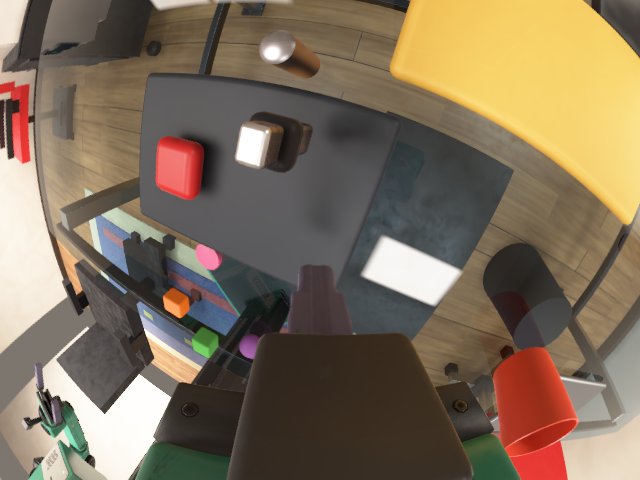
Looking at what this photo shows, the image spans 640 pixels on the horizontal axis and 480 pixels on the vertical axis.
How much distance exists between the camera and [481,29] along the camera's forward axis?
0.097m

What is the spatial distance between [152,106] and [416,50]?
228 millimetres

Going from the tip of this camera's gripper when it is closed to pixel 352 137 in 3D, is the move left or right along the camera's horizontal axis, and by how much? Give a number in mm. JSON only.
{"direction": "right", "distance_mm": 24}

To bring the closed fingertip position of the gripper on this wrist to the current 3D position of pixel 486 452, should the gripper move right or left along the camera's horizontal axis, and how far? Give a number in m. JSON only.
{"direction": "right", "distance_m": 0.040}

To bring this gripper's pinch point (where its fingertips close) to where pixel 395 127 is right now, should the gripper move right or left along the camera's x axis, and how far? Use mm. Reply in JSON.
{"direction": "right", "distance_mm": 51}

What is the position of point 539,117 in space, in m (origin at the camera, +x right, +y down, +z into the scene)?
(0.145, -0.081, 0.109)

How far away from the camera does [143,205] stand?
0.236 meters

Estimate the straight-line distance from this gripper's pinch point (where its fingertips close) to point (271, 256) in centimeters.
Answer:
6.3

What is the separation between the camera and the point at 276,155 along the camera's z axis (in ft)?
0.335

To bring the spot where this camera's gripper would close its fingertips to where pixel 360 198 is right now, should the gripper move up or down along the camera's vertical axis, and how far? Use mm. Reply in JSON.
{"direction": "up", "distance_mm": 53}

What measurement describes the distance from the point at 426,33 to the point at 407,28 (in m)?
0.012

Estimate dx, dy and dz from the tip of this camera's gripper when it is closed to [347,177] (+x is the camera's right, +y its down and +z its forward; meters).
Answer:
(0.022, -0.067, 0.003)

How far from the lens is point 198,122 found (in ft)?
0.588

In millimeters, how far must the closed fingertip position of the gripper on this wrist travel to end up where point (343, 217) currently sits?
48

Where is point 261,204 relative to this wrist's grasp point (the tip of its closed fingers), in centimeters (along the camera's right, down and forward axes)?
(-4.3, -5.2, 3.0)

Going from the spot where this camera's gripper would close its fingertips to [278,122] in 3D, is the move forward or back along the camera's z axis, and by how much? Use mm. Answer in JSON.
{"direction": "back", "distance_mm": 69}

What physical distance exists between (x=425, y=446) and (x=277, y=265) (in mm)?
201

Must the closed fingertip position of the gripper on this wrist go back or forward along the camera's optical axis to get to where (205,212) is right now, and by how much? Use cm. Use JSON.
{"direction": "forward", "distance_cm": 4.8}

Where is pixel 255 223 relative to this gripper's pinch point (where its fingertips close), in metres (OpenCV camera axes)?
(-0.050, -0.038, 0.039)

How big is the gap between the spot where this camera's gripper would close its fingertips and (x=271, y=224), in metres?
0.062
